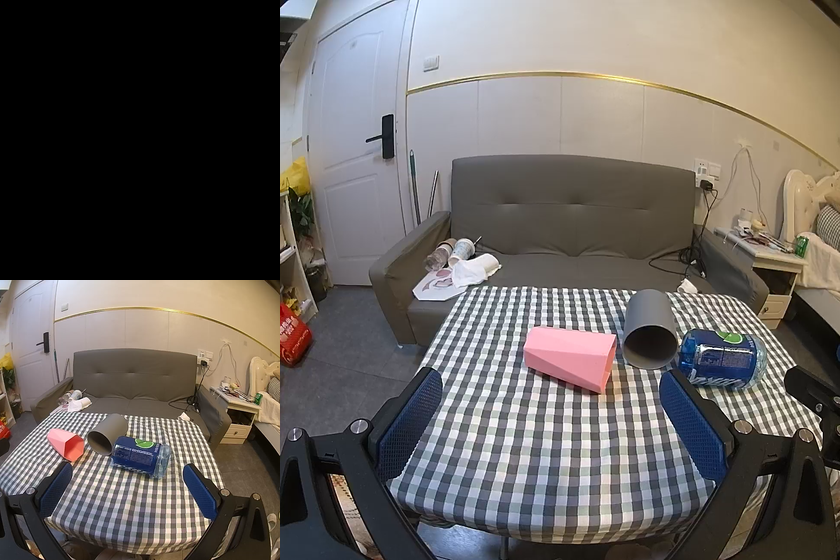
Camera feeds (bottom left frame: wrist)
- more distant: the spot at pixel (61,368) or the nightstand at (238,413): The spot at pixel (61,368).
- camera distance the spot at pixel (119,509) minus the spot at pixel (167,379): -36.0 in.
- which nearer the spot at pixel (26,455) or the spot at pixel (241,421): The spot at pixel (26,455).
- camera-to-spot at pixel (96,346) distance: 43.4 in.
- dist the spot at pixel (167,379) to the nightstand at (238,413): 30.2 in.
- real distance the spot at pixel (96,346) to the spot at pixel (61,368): 19.0 in.
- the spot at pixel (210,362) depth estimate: 43.5 in.
